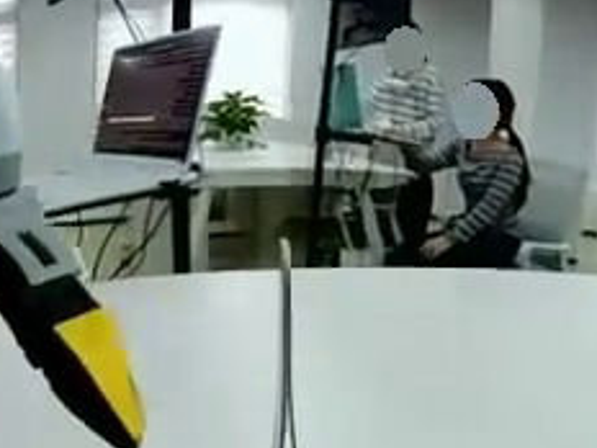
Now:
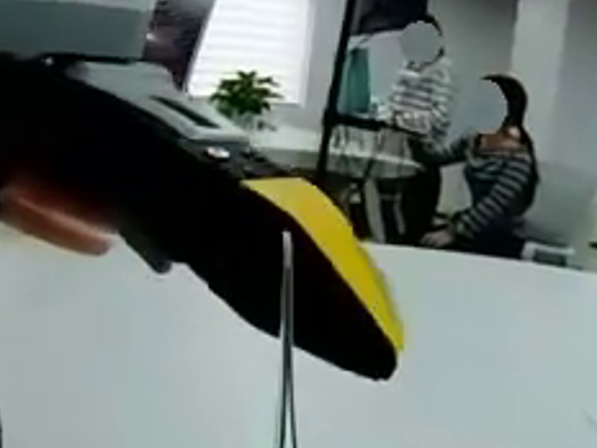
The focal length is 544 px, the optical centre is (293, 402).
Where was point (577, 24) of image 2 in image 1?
[553, 15]
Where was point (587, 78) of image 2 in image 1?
[567, 67]
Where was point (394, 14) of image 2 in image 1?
[379, 27]
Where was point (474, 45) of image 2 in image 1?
[451, 42]
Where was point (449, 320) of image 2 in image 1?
[470, 342]
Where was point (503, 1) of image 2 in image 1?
out of view
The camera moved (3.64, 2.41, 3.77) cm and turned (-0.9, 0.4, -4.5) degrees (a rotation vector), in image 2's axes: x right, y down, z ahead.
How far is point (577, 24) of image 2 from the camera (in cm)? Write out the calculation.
In image 1: (553, 15)
Lens distortion: too large to triangulate
Estimated depth ≈ 292.8 cm
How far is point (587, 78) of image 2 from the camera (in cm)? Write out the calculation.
In image 1: (567, 67)
Lens distortion: too large to triangulate
Estimated depth ≈ 317.9 cm
